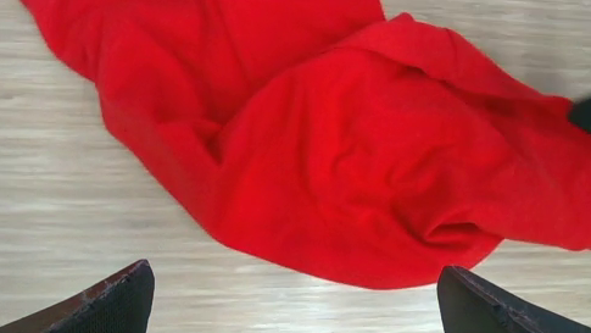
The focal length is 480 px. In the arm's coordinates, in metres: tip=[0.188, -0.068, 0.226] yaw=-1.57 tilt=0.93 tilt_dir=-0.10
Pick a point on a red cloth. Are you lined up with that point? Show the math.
Red cloth: pixel (346, 144)
Where the gripper would land, going straight down: (263, 255)
Error right in the image ≈ 0.057 m
Error up in the image ≈ 0.078 m
Image right, in the arm's axes = (cos(yaw), sin(yaw)) = (cos(-1.57), sin(-1.57)) = (0.001, -1.000)
Image up, in the arm's axes = (-sin(yaw), cos(yaw)) = (1.000, 0.001)
Move = error right × image right + error up × image up = 0.057 × (0.001, -1.000) + 0.078 × (1.000, 0.001) = (0.078, -0.057) m
New position = tip + move = (0.188, -0.068) + (0.078, -0.057) = (0.266, -0.125) m
Distance to move = √(0.078² + (-0.057)²) = 0.097 m
Lined up (within 0.02 m)? 0.097 ≥ 0.02, so no
